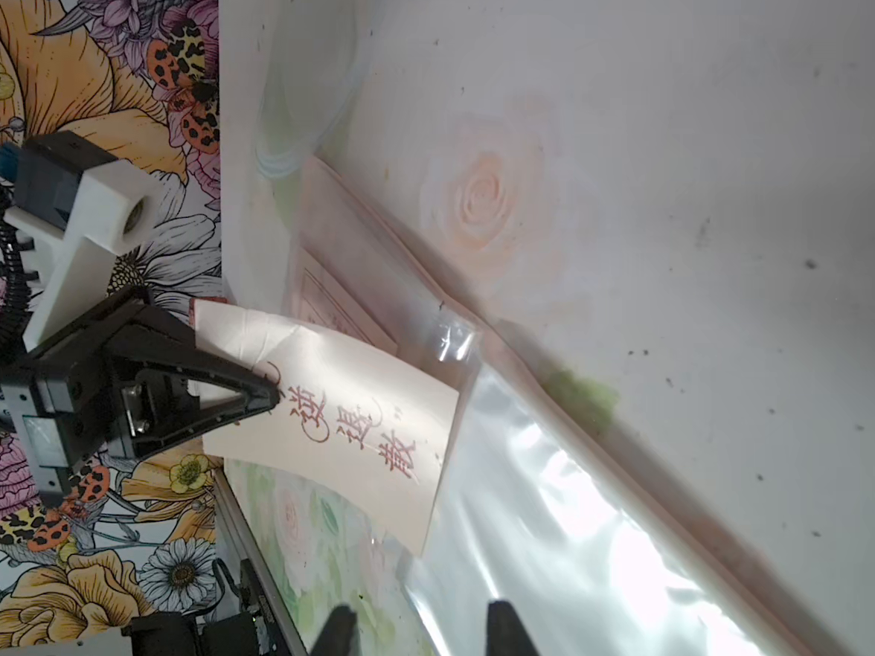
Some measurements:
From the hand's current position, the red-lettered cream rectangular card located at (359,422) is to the left.
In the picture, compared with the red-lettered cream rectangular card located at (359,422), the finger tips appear lower.
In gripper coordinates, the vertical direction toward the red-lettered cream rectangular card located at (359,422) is down.
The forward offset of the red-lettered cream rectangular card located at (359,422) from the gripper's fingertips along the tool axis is 156 mm.
